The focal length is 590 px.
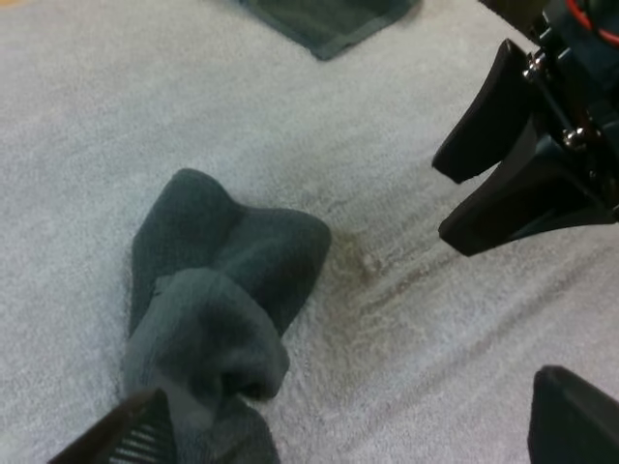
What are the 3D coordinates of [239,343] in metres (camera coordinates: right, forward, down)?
(-0.056, 0.393, 0.068)

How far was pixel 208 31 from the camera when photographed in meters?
0.50

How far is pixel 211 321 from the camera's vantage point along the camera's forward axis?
389mm

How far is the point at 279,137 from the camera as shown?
1.549 feet

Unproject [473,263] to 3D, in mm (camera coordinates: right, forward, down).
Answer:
(120, 471, 17)

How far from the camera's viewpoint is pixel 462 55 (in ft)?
1.84

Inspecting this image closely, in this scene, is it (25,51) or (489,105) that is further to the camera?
(25,51)

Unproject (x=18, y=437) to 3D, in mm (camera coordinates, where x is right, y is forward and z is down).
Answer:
(-177, 345, 114)

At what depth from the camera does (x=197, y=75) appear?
0.48 m

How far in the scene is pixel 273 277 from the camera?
1.363 ft

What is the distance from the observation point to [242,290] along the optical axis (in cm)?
40.4

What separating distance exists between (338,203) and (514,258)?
152 millimetres

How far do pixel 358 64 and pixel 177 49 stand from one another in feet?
0.51

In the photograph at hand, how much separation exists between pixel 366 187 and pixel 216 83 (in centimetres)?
14.7

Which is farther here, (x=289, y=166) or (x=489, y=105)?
(x=289, y=166)

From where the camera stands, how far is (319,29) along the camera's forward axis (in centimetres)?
52.8

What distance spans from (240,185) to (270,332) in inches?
4.60

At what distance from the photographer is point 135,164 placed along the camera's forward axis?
43.2 centimetres

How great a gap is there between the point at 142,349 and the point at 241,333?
0.06m

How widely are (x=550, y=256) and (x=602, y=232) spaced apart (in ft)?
0.20
